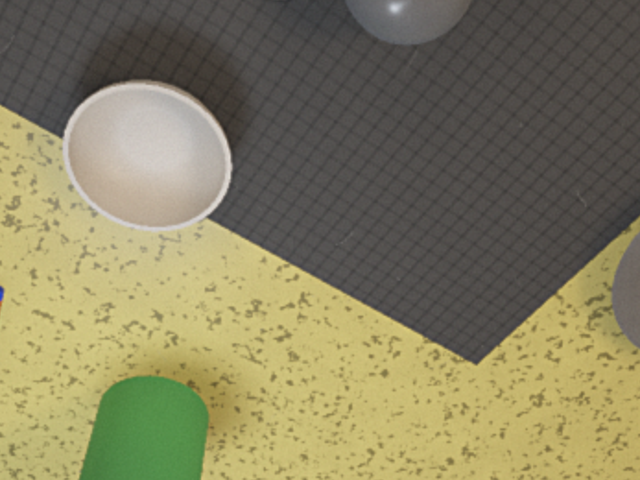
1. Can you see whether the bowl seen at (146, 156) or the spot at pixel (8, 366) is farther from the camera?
The spot at pixel (8, 366) is farther.
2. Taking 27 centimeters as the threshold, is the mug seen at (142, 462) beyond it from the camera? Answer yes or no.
yes
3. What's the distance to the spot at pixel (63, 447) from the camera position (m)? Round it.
0.69 meters or so.
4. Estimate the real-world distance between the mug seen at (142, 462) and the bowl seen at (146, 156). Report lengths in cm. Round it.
Approximately 20 centimeters.
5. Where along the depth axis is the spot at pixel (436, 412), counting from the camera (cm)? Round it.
The depth is 67 centimeters.
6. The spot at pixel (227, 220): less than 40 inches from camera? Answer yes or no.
yes
